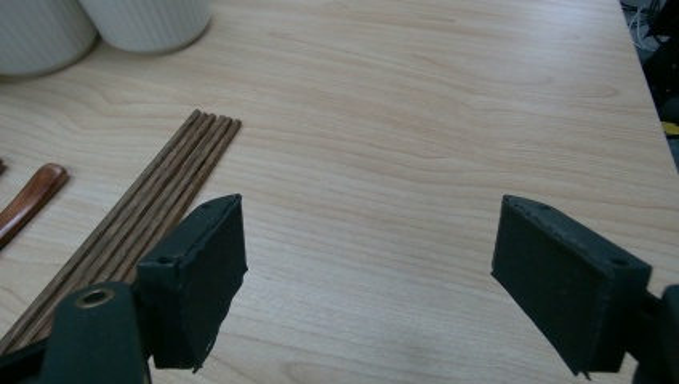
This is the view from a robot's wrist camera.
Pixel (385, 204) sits 19cm from the camera.
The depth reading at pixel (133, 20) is 24cm.
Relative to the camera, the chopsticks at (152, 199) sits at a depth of 19cm.
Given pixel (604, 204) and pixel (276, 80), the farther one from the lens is pixel (276, 80).
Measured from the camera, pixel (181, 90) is 24cm away.
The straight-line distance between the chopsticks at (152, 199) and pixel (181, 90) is 9cm.
